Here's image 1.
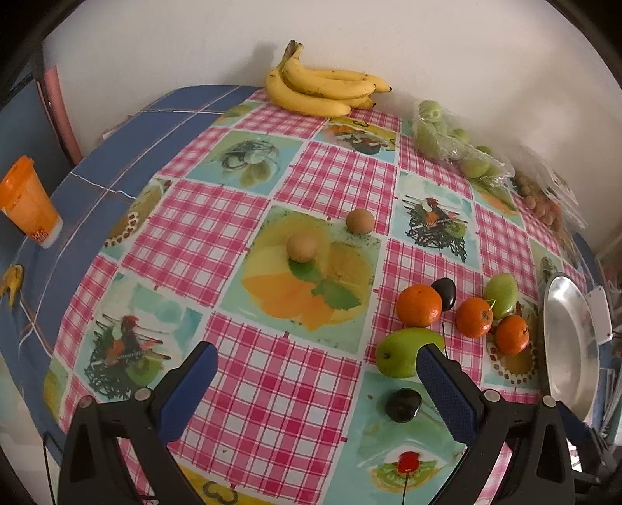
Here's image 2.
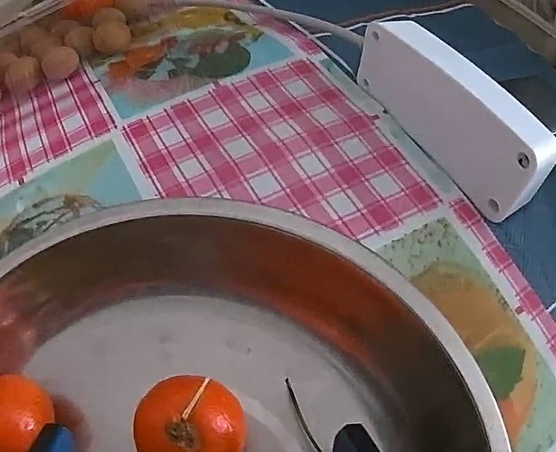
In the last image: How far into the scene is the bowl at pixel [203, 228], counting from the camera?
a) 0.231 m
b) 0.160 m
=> b)
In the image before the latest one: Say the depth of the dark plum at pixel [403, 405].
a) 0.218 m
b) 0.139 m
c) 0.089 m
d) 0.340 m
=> b)
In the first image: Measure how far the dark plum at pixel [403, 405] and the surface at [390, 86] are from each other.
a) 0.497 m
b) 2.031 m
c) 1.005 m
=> a)
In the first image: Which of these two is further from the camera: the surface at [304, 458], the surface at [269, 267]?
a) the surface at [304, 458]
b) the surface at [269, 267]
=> b)
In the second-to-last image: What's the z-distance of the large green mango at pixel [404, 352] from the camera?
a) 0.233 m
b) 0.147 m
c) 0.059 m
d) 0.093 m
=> b)
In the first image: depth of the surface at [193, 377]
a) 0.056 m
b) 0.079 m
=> b)
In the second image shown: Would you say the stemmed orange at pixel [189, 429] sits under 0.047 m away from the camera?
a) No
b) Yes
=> a)
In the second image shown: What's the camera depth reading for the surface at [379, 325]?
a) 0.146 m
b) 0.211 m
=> a)
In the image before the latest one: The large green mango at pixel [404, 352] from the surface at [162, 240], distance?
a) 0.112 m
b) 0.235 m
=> b)
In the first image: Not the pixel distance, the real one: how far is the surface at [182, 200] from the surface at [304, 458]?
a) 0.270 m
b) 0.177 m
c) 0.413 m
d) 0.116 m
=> a)
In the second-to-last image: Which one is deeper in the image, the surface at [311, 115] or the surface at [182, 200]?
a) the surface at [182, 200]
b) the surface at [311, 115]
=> b)
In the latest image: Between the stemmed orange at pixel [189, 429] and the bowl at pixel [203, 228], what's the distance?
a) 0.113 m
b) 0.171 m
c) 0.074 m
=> c)
